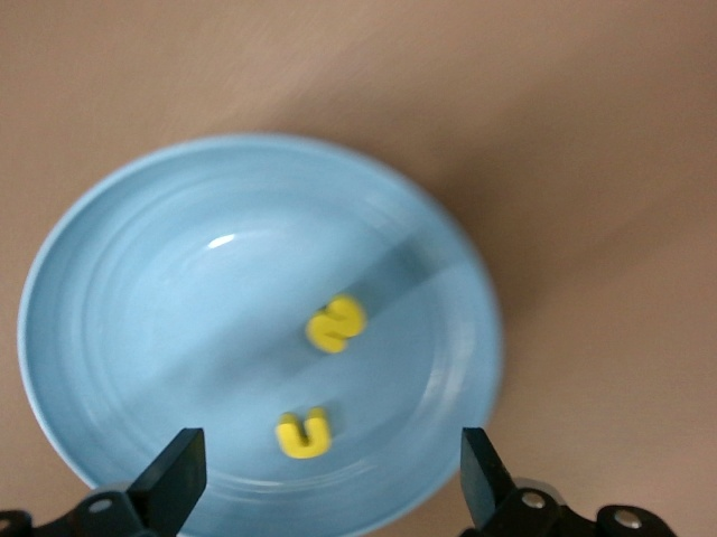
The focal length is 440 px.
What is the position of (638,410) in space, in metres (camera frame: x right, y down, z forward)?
(0.145, 0.072, 0.227)

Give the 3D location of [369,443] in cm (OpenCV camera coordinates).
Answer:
(0.4, 8.4, 21.4)

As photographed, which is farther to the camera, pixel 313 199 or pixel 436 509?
pixel 436 509

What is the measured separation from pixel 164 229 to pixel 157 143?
0.112ft

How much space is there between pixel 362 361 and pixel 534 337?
0.277ft

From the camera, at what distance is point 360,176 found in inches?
6.34

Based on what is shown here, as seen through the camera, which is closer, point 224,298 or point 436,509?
point 224,298

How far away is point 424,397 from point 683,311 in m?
0.13

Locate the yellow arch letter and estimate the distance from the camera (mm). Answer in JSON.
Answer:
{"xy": [305, 433], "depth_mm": 210}

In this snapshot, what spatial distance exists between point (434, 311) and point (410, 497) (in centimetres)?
9.5

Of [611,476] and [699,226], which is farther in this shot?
[611,476]

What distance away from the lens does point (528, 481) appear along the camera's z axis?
0.23 m

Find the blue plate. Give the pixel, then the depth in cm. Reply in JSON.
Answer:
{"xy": [167, 291], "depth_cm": 18.3}

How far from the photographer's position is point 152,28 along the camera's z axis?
0.16m

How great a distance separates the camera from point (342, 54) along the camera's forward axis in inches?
6.49

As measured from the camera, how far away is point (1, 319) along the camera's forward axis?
189mm

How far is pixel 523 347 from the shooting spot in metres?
0.21

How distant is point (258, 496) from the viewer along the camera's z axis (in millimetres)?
214

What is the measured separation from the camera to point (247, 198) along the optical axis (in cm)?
17.1
